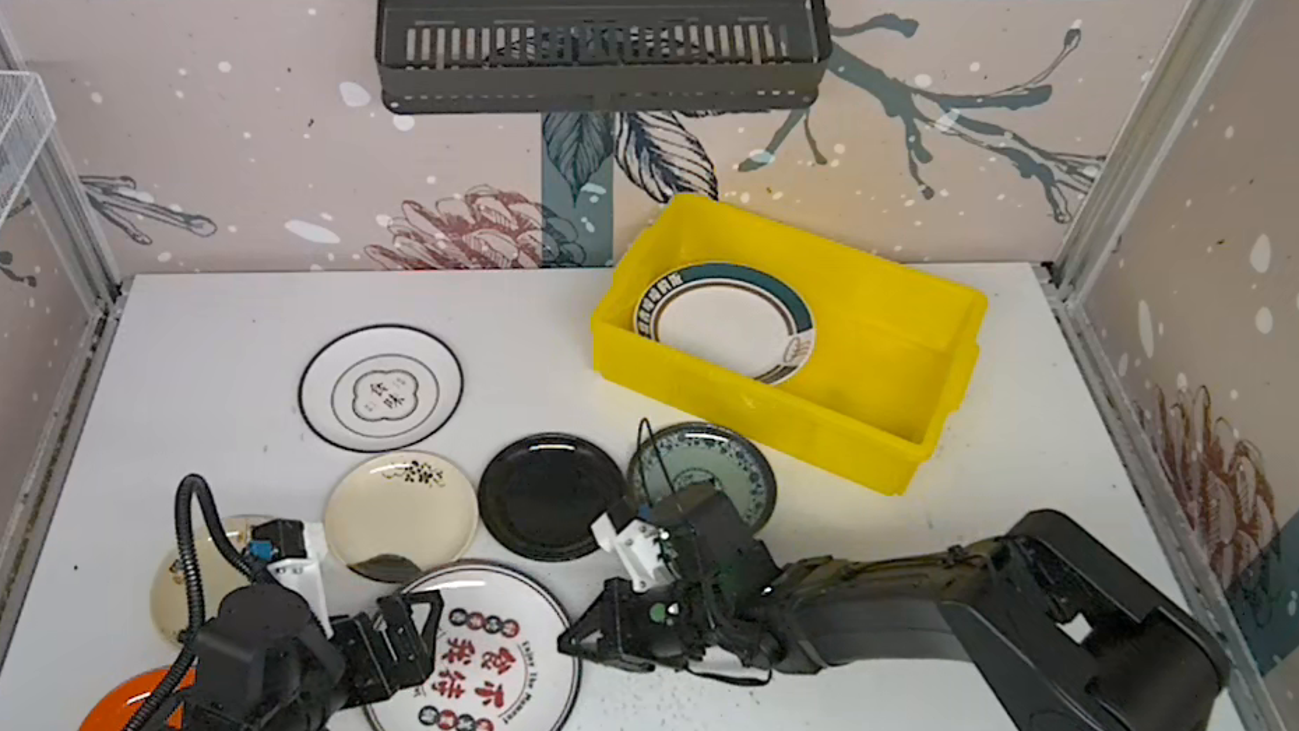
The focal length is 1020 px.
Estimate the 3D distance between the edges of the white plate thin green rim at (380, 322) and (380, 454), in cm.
16.6
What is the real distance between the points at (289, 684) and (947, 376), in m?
0.72
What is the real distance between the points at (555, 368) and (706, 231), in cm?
25.3
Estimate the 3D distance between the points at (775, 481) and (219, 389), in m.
0.61
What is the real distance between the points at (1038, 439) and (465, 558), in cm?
62.7
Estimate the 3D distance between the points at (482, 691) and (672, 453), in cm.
32.4
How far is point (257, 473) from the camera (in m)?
1.05
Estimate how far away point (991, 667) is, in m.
0.53
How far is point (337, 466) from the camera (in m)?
1.06
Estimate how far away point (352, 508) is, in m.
1.03
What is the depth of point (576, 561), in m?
0.98
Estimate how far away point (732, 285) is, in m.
1.21
